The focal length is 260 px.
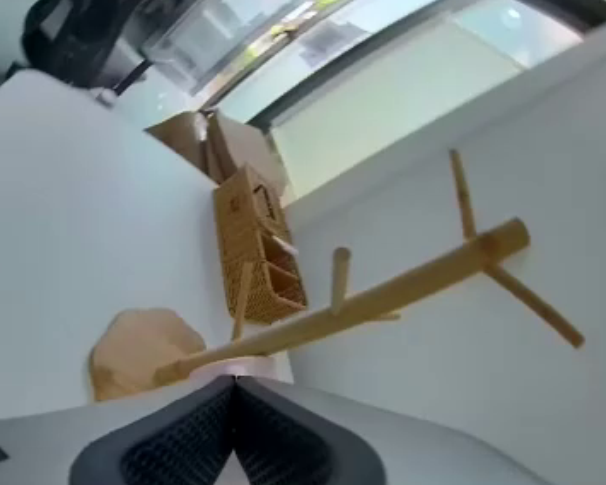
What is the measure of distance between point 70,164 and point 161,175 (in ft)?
0.565

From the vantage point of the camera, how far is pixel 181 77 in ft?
7.788

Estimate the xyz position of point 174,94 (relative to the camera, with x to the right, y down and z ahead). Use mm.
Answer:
(-1255, -1575, 2257)

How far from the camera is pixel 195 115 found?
78.8cm

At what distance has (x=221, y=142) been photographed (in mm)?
665

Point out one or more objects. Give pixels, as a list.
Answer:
- short peg (343, 275)

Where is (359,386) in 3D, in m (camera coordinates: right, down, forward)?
(0.139, 0.323, 0.546)

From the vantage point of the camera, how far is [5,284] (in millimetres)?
129

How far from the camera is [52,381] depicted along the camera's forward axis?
5.25 inches

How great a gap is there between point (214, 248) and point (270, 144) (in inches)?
46.72

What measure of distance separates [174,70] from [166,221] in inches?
112.77

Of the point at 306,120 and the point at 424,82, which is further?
the point at 306,120

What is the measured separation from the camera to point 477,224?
556 mm

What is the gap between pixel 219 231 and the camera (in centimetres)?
48.2

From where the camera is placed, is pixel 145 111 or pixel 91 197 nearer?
pixel 91 197

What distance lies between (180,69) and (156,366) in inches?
124.47

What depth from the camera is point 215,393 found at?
0.087 m

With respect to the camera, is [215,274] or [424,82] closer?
[215,274]
